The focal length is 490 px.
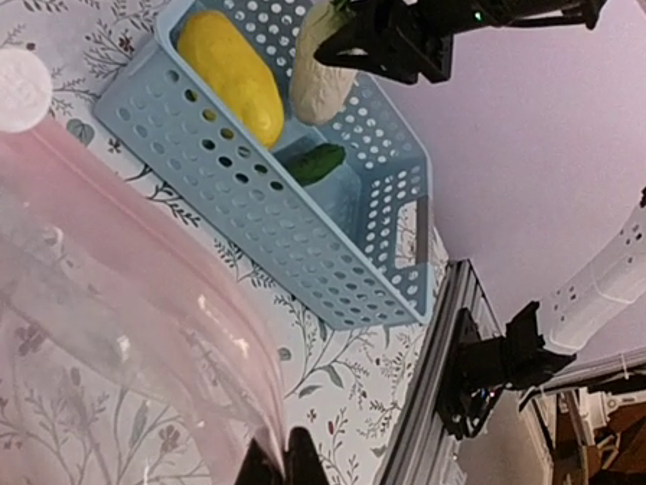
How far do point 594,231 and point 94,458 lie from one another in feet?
2.348

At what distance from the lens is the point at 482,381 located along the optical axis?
1.866 feet

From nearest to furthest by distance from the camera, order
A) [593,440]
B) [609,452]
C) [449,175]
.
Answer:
[449,175], [593,440], [609,452]

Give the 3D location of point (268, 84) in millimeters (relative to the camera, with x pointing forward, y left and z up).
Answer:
(348, 39, 116)

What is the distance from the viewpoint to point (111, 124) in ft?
0.892

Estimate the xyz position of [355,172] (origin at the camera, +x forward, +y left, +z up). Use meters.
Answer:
(0.527, -0.035, 0.075)

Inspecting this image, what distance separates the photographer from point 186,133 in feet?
0.881

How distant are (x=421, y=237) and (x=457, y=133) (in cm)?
31.6

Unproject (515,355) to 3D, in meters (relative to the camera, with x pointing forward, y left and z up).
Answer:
(0.543, -0.227, -0.135)

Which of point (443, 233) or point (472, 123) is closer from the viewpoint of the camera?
point (472, 123)

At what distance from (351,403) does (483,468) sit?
330 millimetres

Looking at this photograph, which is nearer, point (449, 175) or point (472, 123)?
point (472, 123)

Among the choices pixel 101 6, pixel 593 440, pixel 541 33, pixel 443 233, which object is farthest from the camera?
pixel 593 440

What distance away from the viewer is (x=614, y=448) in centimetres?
374.9

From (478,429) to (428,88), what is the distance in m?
0.464

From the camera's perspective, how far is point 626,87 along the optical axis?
0.569m

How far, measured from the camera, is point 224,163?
0.933ft

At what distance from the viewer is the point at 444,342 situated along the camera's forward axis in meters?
0.605

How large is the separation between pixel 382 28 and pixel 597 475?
16.043 ft

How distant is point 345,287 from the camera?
13.98 inches

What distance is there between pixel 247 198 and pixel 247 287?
0.238 ft

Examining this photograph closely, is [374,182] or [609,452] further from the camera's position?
[609,452]

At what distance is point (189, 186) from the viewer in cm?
30.4
